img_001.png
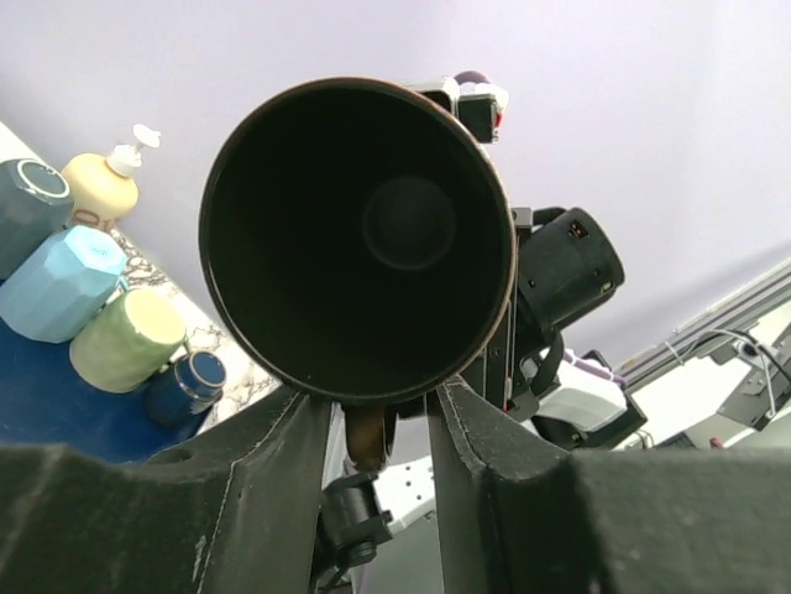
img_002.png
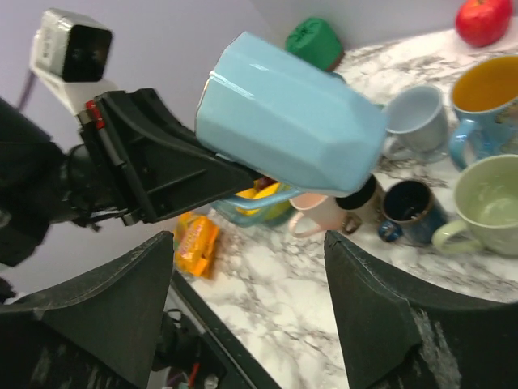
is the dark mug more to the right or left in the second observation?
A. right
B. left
A. right

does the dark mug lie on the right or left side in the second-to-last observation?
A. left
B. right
A. left

